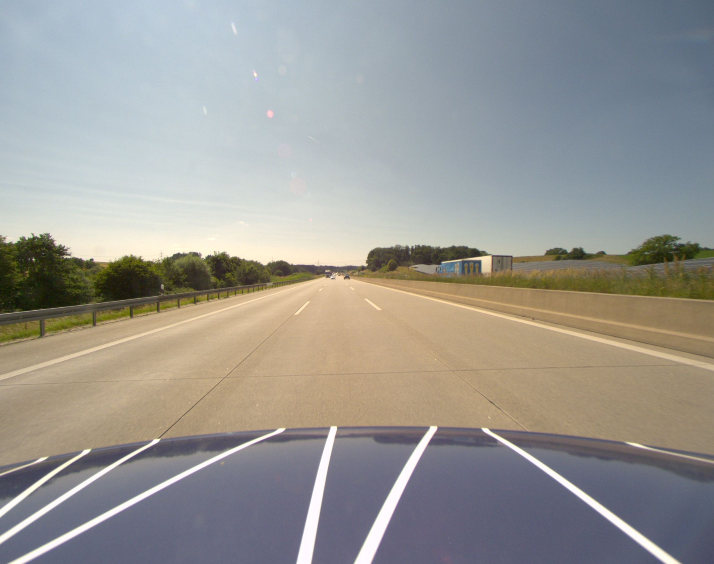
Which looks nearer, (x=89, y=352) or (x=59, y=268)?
(x=89, y=352)

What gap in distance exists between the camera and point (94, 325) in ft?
34.2

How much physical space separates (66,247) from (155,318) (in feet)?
155

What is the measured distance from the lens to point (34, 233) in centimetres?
3676

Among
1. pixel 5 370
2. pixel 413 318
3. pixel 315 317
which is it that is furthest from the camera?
pixel 315 317

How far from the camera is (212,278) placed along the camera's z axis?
64250mm

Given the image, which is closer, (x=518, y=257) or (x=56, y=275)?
(x=518, y=257)

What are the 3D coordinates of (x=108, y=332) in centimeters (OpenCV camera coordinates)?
(-833, 168, 925)

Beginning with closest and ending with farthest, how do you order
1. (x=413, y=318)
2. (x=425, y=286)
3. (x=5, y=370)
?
(x=5, y=370) → (x=413, y=318) → (x=425, y=286)

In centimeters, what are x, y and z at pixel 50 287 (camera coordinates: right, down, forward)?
(-4388, 74, 3871)

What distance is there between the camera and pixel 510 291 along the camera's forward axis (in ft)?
35.8

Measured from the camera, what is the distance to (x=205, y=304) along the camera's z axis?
18.4 m

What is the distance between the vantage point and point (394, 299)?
18.8 meters

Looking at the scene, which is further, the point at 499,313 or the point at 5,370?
the point at 499,313

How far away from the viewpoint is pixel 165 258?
5458cm

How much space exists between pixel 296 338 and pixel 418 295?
1459cm

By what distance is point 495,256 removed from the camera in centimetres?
3823

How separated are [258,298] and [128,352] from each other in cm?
1589

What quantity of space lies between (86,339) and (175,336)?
2669 millimetres

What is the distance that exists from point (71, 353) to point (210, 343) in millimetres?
3198

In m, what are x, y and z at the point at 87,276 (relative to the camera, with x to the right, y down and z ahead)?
(-54.09, -1.05, 54.80)

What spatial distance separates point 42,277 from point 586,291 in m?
59.7

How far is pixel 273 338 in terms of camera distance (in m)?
7.92
